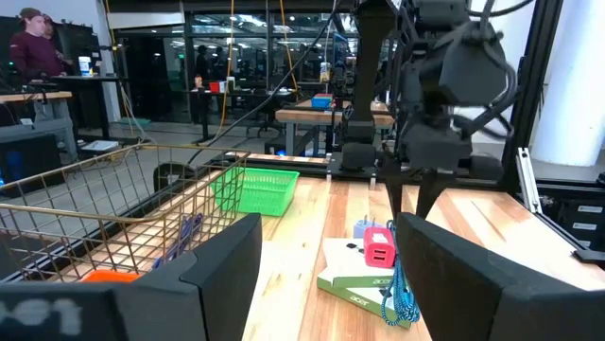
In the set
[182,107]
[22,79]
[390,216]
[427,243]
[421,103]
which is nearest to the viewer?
[427,243]

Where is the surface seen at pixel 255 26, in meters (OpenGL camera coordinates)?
(-0.621, 1.847, -3.846)

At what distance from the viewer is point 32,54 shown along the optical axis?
3180 mm

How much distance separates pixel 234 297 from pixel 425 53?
1.161 ft

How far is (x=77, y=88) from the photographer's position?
11.769ft

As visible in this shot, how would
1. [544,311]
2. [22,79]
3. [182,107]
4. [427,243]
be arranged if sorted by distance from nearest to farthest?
[544,311] → [427,243] → [22,79] → [182,107]

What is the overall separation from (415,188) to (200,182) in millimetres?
506

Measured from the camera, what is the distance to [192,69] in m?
4.08

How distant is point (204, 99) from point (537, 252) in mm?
4125

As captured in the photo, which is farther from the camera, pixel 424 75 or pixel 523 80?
pixel 523 80

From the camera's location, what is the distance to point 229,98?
13.333 ft

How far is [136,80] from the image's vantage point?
4.15 metres

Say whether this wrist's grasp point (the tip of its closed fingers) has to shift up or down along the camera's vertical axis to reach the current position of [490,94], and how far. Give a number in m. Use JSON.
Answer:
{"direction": "up", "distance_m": 0.094}

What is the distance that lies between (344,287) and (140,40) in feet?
15.37

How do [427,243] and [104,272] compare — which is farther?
[104,272]

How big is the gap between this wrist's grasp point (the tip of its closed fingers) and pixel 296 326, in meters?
0.25

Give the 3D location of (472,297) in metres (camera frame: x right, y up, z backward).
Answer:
(0.036, -0.027, -0.066)

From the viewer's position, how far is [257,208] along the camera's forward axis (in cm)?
56.9

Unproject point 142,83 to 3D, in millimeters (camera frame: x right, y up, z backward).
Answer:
(-2228, 1228, -4165)

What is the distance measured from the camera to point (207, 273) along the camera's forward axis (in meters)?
0.06

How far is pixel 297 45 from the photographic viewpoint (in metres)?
3.82

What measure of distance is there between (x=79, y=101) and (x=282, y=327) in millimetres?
4378

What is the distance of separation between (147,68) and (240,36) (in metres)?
1.36

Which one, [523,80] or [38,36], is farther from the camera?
[38,36]

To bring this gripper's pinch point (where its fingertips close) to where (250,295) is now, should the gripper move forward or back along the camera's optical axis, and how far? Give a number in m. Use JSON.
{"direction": "back", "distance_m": 0.020}

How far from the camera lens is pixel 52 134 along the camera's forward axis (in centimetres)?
253.1

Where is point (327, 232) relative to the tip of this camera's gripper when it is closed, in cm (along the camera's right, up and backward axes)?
(2.8, -7.9, -40.4)
